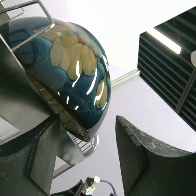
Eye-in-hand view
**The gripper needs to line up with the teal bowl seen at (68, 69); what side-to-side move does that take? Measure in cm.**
left by 1.1 cm

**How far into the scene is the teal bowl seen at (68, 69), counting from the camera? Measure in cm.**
10.6 cm

